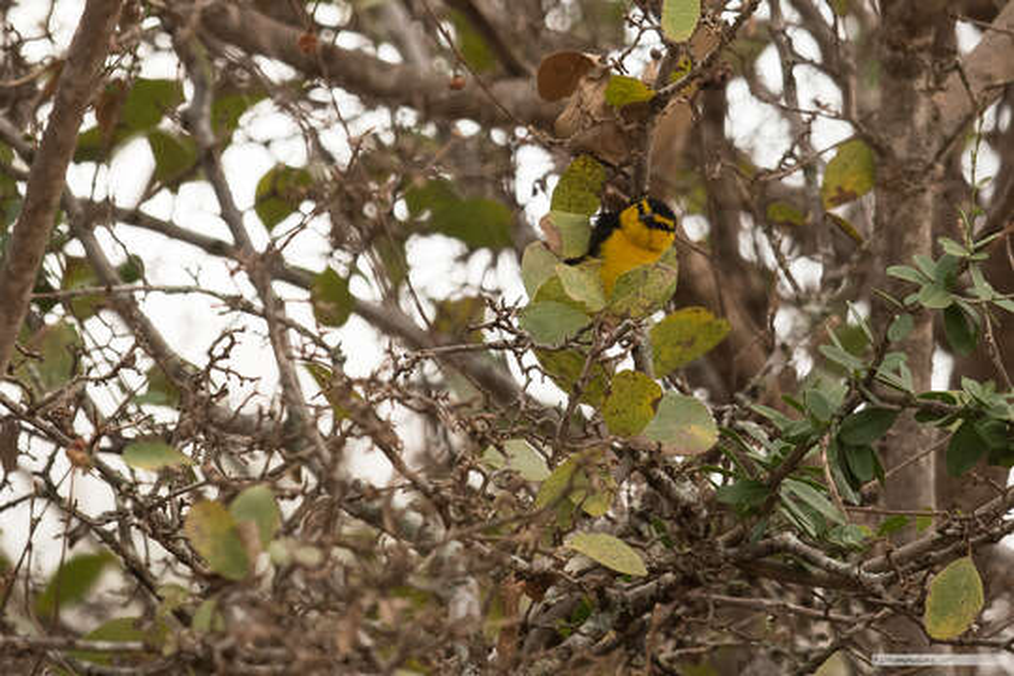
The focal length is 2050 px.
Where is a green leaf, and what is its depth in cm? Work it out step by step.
Location: (952, 599)
Edge pixels: (937, 639), (969, 556)
Size in pixels = √((969 − 937)² + (639 − 556)²) = 89 px
Physical size ≈ 4.4 cm
Distance from the camera = focal length × physical size ÷ size in pixels = 2050 × 4.4 ÷ 89 = 101.3 cm
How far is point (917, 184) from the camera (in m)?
1.51
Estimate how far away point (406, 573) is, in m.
0.86
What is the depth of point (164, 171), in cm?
150.2
